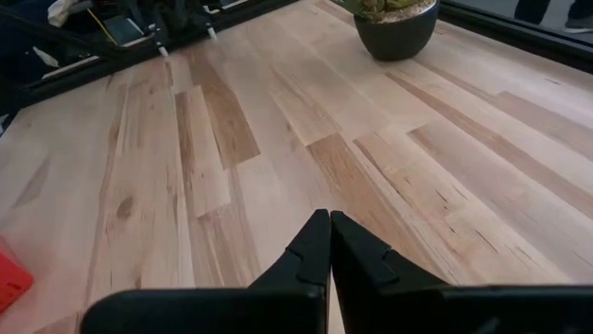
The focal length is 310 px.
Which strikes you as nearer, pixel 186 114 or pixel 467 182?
pixel 467 182

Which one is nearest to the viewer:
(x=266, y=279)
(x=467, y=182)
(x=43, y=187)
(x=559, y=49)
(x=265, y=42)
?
(x=266, y=279)

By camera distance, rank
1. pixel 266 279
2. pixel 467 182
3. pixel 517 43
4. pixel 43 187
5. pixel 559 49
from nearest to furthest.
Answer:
1. pixel 266 279
2. pixel 467 182
3. pixel 559 49
4. pixel 517 43
5. pixel 43 187

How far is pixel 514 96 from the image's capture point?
294 millimetres

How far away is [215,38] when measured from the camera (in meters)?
0.636

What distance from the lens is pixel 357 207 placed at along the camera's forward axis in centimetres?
25.0

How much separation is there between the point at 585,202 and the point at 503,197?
0.160ft

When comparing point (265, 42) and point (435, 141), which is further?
point (265, 42)

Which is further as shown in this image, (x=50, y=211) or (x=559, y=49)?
(x=50, y=211)

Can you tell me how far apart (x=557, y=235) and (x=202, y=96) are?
43.7cm

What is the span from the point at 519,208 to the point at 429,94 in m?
0.160

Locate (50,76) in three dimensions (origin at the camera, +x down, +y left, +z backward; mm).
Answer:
(-191, 518, -657)

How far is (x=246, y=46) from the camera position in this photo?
1.834 feet

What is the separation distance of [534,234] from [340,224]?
18.2cm

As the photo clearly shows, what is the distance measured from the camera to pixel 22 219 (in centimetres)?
35.7

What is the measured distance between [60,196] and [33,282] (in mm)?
120

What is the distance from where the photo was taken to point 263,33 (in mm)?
585

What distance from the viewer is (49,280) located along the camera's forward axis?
0.920ft

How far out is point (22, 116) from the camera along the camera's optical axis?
59.2 cm

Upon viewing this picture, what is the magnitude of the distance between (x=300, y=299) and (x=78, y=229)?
366 mm

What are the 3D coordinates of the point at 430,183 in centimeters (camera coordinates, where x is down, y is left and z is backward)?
(1.3, -11.0, -24.9)

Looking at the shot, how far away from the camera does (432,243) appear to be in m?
0.213

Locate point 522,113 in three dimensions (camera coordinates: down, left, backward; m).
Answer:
(-0.050, -0.209, -0.277)
